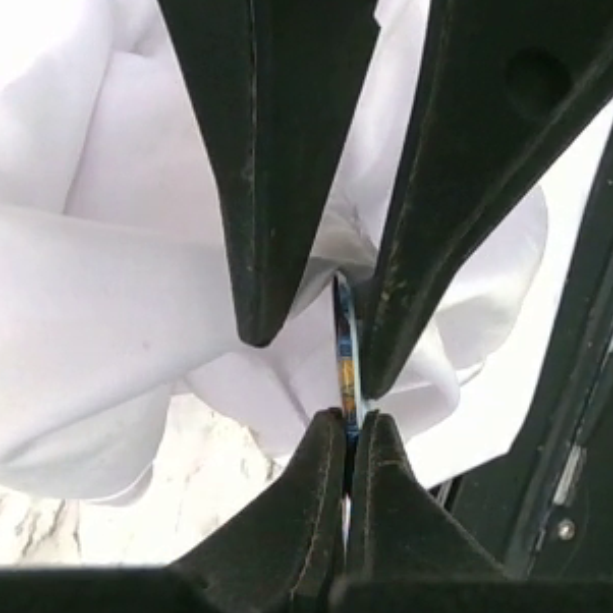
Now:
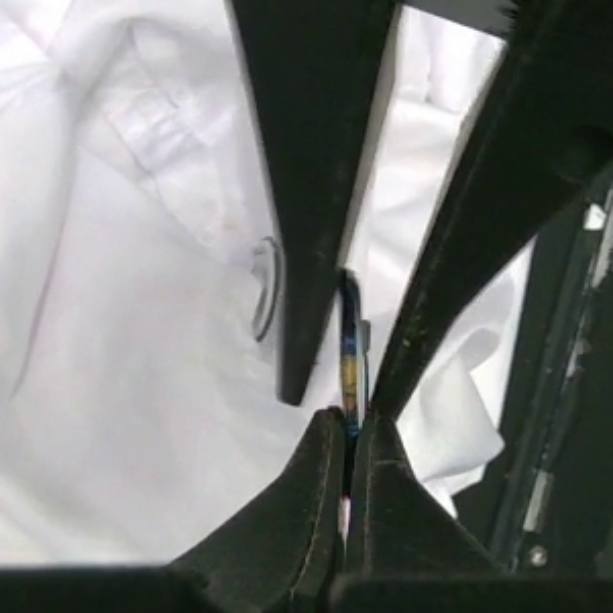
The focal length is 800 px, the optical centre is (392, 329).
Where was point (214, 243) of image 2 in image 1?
hidden
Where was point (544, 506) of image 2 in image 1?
[575, 480]
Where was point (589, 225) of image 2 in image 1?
out of view
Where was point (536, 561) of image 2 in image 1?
[564, 534]
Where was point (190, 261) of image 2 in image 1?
hidden
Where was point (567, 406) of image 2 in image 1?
[606, 381]
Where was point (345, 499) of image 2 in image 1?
on the gripper
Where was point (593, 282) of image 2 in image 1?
out of view
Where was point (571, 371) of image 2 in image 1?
out of view
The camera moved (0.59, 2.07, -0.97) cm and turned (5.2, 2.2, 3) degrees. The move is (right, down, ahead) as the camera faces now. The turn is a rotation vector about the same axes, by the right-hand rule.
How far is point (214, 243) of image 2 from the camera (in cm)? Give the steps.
Same point in image 1: hidden, so can't triangulate
Depth by eye: about 33.2 cm
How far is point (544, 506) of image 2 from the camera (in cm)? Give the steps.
Same point in image 1: (575, 480)
Lens distortion: small
Without the rotation = (575, 480) rotated by (-5.2, -2.2, -3) degrees = (556, 546)
Parallax in y = 546 - 506 = 40 px
Pixels from centre = 546 - 329 = 217 px
Depth = (focal length * move down - pixels from centre * move ahead) / parallax = (800 * 2.07 - 217 * (-0.97)) / 40 = (1656 - (-210.49)) / 40 = 1866.49 / 40 = 46.7 cm
